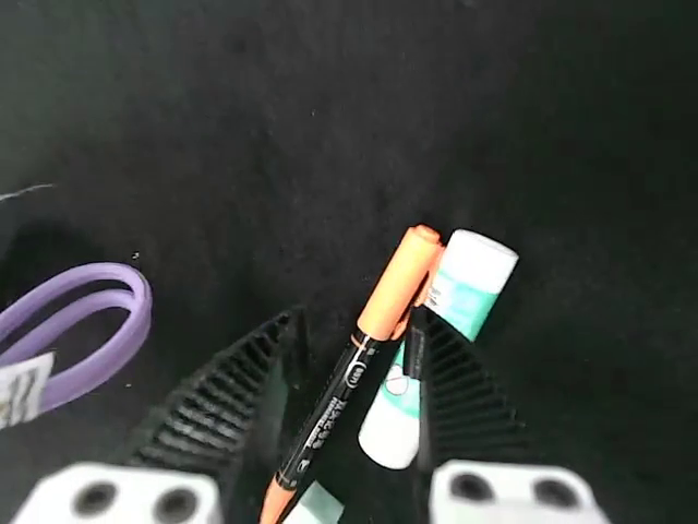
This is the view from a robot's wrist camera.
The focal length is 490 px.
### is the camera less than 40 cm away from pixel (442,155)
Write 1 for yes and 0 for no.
1

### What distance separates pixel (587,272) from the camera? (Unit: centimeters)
15.1 cm

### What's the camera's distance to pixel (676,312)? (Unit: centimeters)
14.3 cm

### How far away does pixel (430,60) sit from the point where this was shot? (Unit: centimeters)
15.9 cm

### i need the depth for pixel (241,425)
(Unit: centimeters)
9.4 cm

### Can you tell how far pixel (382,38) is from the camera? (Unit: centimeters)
16.3 cm

